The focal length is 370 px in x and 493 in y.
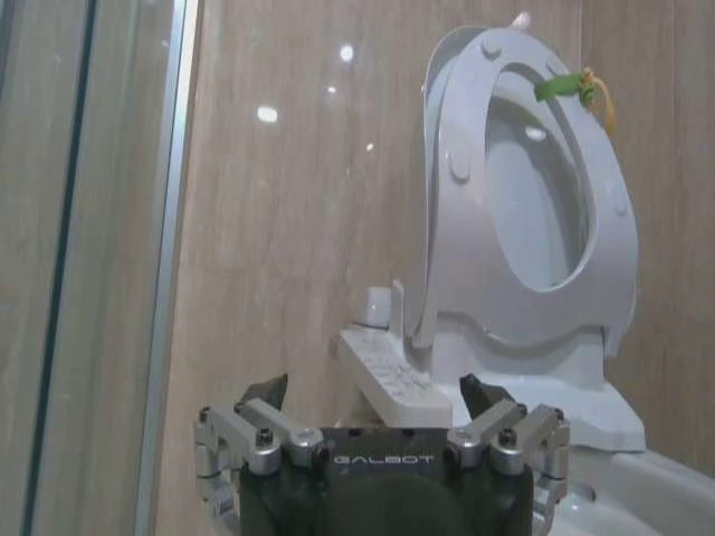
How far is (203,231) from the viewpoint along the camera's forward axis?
2.640ft

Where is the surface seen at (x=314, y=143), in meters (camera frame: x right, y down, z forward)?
(-0.112, -0.236, 0.885)

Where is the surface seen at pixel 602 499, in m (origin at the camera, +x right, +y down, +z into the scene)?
(0.380, 0.267, 0.561)

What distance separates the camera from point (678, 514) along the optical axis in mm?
460

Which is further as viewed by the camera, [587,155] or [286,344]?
[286,344]

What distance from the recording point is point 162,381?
0.750 m

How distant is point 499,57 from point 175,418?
0.823 m

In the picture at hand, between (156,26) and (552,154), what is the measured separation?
0.808 meters

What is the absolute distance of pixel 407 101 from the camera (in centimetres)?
96.5

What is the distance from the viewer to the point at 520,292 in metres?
0.560

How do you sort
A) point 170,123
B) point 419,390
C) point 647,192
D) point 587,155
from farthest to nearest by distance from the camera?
point 647,192 → point 170,123 → point 587,155 → point 419,390

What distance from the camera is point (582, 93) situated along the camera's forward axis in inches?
25.71

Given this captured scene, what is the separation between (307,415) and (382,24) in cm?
77.4

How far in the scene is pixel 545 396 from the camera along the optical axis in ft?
1.914

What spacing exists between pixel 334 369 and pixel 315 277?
0.556 ft

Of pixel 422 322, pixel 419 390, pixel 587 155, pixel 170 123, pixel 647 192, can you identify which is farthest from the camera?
pixel 647 192

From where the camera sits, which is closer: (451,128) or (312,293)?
(451,128)

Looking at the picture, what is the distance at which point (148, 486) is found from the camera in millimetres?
714

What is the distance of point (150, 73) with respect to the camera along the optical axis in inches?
27.16

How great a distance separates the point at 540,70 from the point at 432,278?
37.8cm

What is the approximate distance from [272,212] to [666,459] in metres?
0.799

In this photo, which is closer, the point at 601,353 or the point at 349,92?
the point at 601,353

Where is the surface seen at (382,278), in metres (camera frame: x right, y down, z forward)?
(0.056, 0.012, 0.905)
